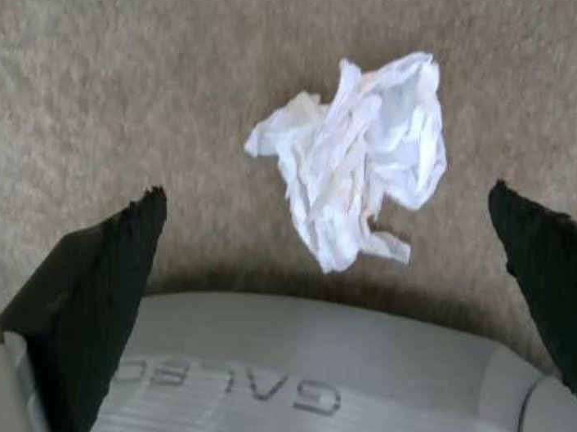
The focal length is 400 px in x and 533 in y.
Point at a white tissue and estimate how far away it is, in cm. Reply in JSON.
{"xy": [366, 147], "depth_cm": 18.5}
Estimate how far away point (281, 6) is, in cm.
18.0
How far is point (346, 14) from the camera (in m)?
0.18
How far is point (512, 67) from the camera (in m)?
0.17
